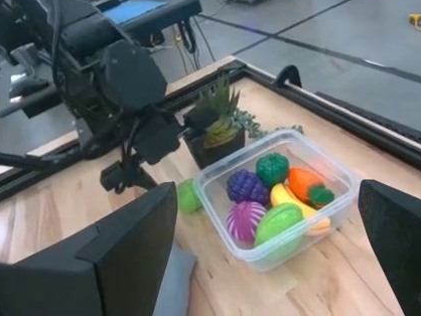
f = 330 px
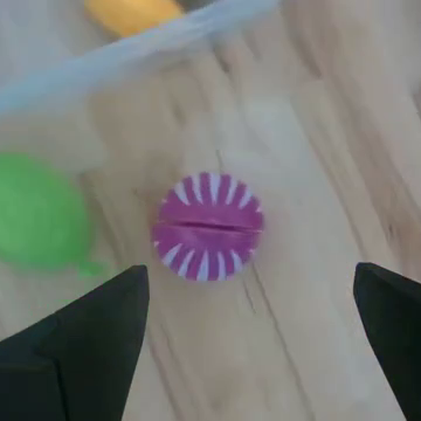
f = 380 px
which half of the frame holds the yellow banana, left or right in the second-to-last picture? Right
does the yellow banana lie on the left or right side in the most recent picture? Left
